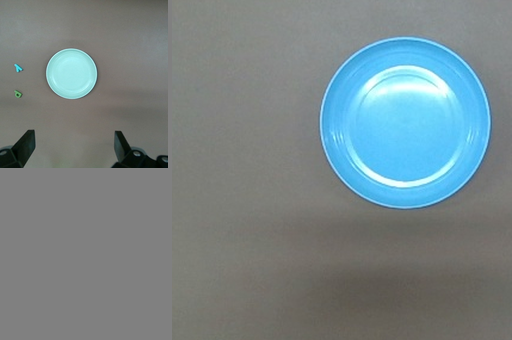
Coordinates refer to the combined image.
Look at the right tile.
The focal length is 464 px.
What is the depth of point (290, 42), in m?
0.549
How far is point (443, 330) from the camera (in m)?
0.592
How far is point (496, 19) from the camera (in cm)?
54.0
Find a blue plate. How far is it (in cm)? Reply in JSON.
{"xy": [405, 122], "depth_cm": 55.3}
